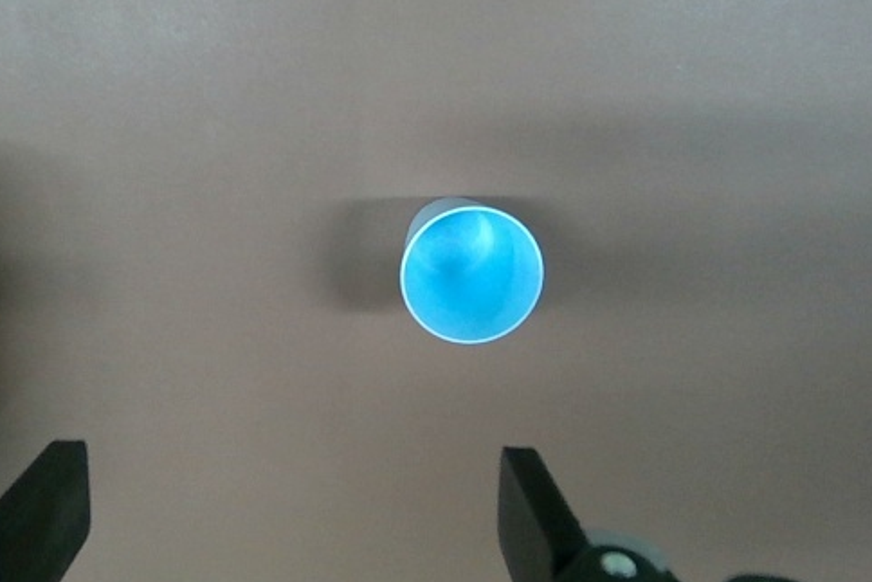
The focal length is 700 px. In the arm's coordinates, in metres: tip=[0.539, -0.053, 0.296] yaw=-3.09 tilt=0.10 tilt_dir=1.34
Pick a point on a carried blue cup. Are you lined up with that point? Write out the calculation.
Carried blue cup: at (471, 262)
Spot straight below the gripper: (335, 231)
Offset right in the image ≈ 0.088 m
Offset up in the image ≈ -0.022 m
Image right, in the arm's axes = (cos(yaw), sin(yaw)) = (cos(-3.09), sin(-3.09)) = (-0.999, -0.052)
Image up, in the arm's axes = (-sin(yaw), cos(yaw)) = (0.052, -0.999)
Move = offset right × image right + offset up × image up = 0.088 × (-0.999, -0.052) + (-0.022) × (0.052, -0.999) = (-0.089, 0.017) m
New position = tip + move = (0.539, -0.053) + (-0.089, 0.017) = (0.450, -0.036) m
Length of the move = √((-0.089)² + 0.017²) = 0.091 m
Lined up (within 0.02 m)? 0.091 ≥ 0.02, so no
